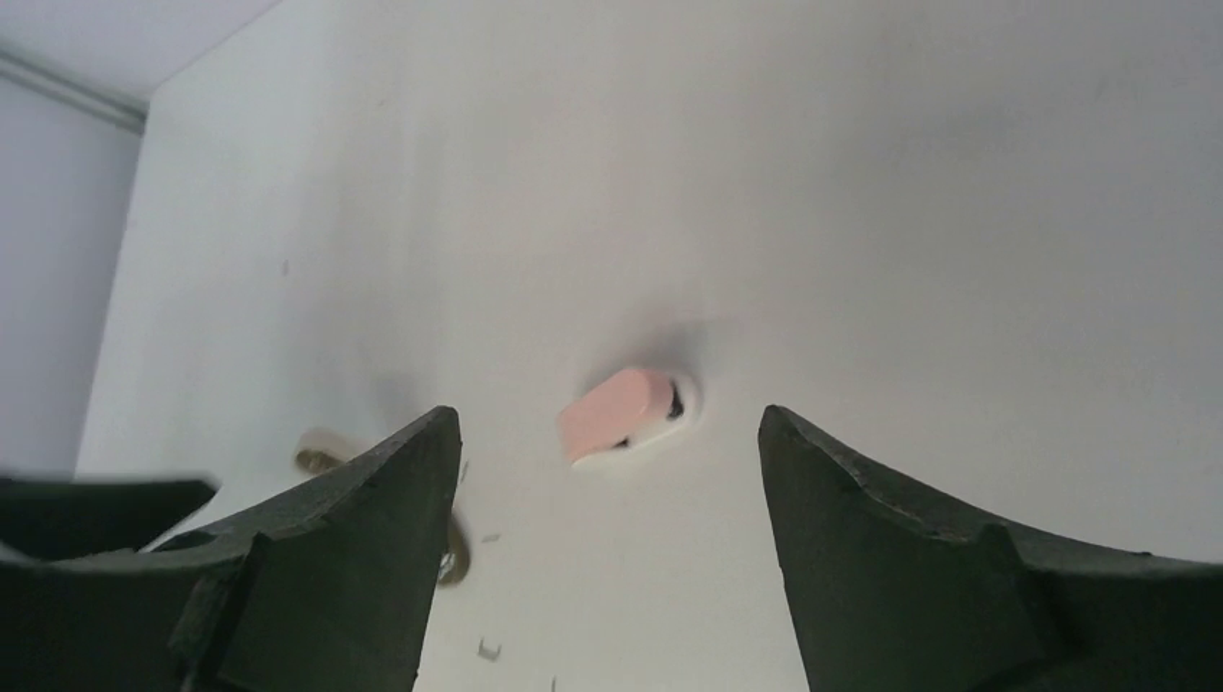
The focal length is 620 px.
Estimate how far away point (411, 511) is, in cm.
11.1
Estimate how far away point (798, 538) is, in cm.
11.9
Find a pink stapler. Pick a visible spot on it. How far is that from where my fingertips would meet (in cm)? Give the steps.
Where the fingertips would meet: pixel (609, 418), depth ≈ 14.9 cm
Pink stapler: pixel (639, 407), depth ≈ 25.1 cm
Forward = object depth - fingertip depth = 25.1 - 14.9 = 10.2 cm
Right of the fingertips ≈ 1.1 cm
Down from the fingertips ≈ 0.7 cm
Total distance = √(forward² + right² + down²) = √(10.2² + 1.1² + 0.7²) = 10.3 cm
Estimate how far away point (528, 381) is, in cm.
33.6
